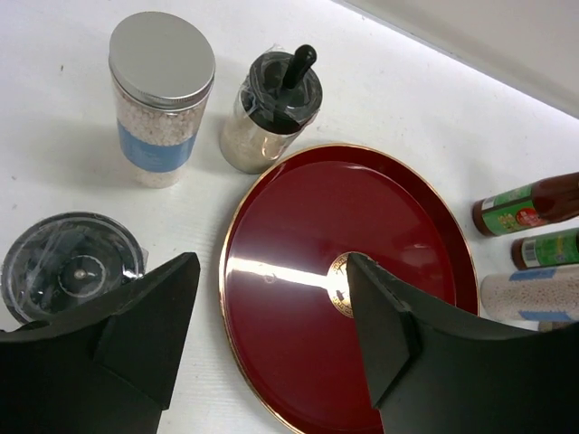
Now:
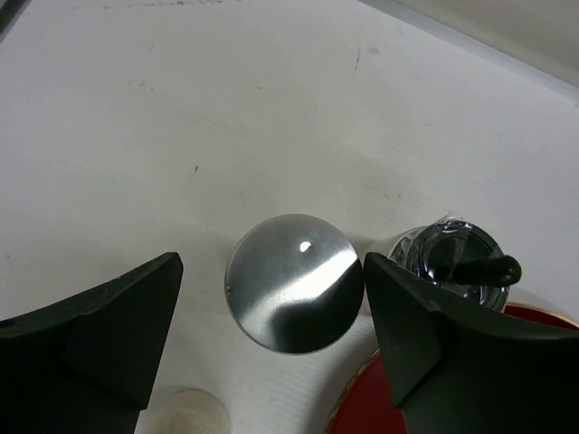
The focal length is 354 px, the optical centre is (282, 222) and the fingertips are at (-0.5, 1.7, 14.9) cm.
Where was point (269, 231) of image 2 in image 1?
[139, 19]
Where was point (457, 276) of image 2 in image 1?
[285, 83]
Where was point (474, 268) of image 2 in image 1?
[292, 69]
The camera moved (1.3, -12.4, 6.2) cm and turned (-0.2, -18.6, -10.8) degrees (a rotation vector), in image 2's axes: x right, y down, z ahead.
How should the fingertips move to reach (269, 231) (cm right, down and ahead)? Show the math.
Match in image 1: (139, 19)
Lens distortion: small
Without the rotation = (139, 19) rotated by (0.2, 18.6, 10.8) degrees = (298, 17)
Shift in y = 17 - 231 = -214 px
Pixels from centre = 17 - 222 = -205 px
Depth = (focal length * move down - pixels from centre * move ahead) / shift = (354 * (-12.4) - (-205) * 6.2) / (-214) = (-4389.6 - (-1271)) / (-214) = -3118.6 / (-214) = 14.6 cm
Right of the camera = (x - centre x) * depth / focal length = (269 - 282) * 14.6 / 354 = -0.5 cm
Down from the camera = (y - centre y) * depth / focal length = (231 - 222) * 14.6 / 354 = 0.4 cm
From the fingertips = (right, down, depth) - fingertips = (-0.5, 0.4, 14.6) - (-0.5, 1.7, 14.9) = (0.0, -1.3, -0.3) cm
Between the fingers? maybe
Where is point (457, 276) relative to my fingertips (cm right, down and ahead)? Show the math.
Match in image 1: (285, 83)
Lens distortion: small
Without the rotation = (285, 83) rotated by (0.2, 18.6, 10.8) degrees = (433, 86)
Shift in y = 86 - 276 = -190 px
Pixels from centre = 86 - 222 = -136 px
Depth = (focal length * move down - pixels from centre * move ahead) / shift = (354 * (-12.4) - (-136) * 6.2) / (-190) = (-4389.6 - (-843.2)) / (-190) = -3546.4 / (-190) = 18.7 cm
Right of the camera = (x - centre x) * depth / focal length = (457 - 282) * 18.7 / 354 = 9.2 cm
Down from the camera = (y - centre y) * depth / focal length = (276 - 222) * 18.7 / 354 = 2.9 cm
From the fingertips = (right, down, depth) - fingertips = (9.2, 2.9, 18.7) - (-0.5, 1.7, 14.9) = (9.7, 1.2, 3.8) cm
Between the fingers? no
